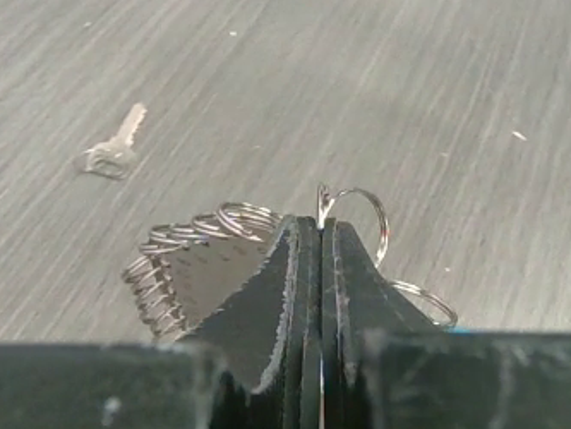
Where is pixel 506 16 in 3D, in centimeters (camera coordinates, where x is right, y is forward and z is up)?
(16.0, 46.6, 14.3)

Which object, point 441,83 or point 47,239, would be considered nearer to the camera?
point 47,239

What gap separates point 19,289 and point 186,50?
17.5 centimetres

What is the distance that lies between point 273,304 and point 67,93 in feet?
1.101

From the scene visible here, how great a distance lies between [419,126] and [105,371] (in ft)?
1.272

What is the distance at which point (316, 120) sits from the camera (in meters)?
0.402

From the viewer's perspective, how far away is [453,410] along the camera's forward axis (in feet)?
0.106

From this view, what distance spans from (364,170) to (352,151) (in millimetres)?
14

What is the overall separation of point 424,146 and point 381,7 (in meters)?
0.120

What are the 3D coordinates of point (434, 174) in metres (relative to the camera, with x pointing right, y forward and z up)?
(0.087, 0.389, 0.024)

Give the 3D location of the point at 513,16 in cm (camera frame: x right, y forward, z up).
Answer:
(16.5, 46.7, 14.3)

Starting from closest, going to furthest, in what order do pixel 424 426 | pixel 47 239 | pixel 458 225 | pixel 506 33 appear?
pixel 424 426 < pixel 47 239 < pixel 458 225 < pixel 506 33

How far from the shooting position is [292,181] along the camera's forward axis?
37.9 cm

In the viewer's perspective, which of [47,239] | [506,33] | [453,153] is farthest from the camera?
[506,33]

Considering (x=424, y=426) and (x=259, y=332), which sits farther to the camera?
(x=259, y=332)

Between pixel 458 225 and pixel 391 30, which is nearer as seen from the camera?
pixel 458 225

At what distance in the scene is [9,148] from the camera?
0.373 metres

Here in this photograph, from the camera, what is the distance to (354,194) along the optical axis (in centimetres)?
37.8

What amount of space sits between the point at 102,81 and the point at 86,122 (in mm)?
31

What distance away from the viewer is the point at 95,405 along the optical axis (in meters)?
0.033

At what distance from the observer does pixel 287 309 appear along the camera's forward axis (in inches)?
3.65

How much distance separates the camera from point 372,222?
370mm

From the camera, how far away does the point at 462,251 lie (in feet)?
1.196
